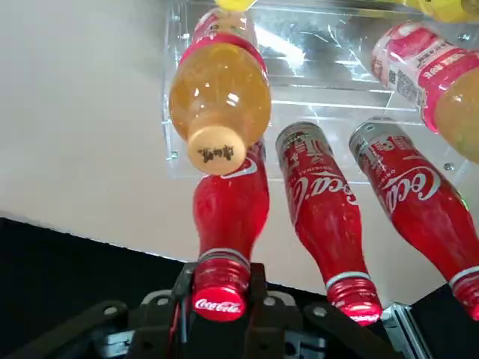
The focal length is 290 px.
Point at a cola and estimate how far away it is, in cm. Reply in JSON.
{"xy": [426, 209], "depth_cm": 20.3}
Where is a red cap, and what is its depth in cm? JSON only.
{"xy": [352, 295], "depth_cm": 16.3}
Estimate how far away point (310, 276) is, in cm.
74.5
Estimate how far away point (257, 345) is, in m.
0.078
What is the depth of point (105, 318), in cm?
9.8
